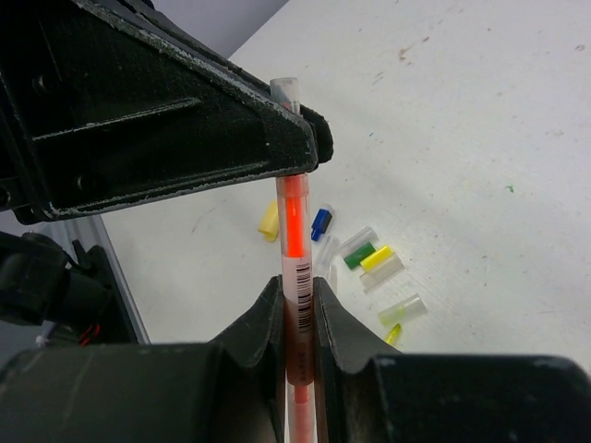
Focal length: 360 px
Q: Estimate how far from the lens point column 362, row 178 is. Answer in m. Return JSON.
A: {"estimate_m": 0.392}
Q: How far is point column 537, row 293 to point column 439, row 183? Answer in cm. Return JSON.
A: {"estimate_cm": 13.0}
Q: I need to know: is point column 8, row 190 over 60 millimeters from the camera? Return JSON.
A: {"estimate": true}
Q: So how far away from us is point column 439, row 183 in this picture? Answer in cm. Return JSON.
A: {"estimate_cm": 35.2}
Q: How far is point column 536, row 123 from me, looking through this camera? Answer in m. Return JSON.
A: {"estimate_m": 0.337}
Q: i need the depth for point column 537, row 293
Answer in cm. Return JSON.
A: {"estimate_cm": 27.4}
